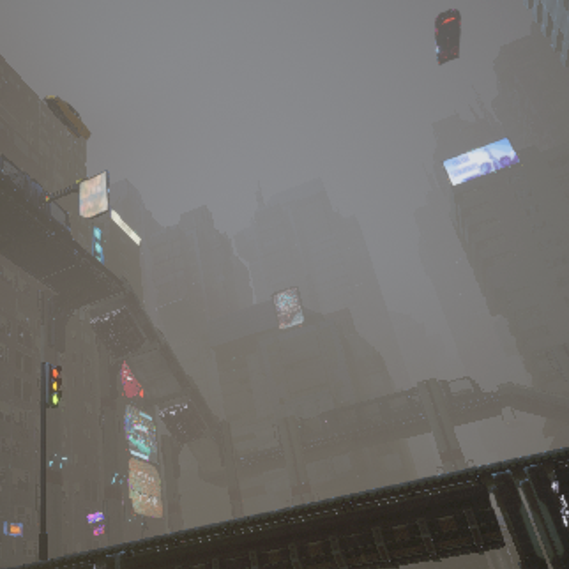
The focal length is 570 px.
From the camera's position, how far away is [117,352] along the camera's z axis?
176 feet

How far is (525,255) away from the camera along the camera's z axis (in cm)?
8419

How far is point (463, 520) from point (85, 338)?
185 ft

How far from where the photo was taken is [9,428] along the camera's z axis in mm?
48836

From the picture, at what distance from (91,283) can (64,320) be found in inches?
179

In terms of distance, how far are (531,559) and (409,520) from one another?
3.27 meters

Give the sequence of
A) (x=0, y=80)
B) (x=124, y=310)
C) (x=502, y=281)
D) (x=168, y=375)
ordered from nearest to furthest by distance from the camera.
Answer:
(x=124, y=310) → (x=168, y=375) → (x=0, y=80) → (x=502, y=281)

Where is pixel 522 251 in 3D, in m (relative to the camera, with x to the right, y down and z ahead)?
(32.25, -3.99, 84.57)

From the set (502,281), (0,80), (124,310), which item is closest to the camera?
(124,310)

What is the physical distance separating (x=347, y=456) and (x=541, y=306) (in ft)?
107

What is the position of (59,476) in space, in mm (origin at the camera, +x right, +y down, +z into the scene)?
(-18514, 15746, 43015)

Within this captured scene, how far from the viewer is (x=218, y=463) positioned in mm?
67501

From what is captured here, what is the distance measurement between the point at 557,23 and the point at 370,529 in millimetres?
77519

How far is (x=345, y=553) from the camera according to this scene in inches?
676

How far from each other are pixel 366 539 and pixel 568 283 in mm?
72901

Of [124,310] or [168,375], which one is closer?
[124,310]

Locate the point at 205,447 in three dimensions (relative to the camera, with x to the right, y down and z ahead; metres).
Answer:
(-9.81, 19.97, 66.25)

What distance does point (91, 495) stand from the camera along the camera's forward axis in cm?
5509

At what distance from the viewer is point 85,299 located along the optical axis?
50.5m

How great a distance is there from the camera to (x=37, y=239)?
142 ft

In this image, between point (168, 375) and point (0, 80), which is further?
point (0, 80)

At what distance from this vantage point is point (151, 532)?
6511cm
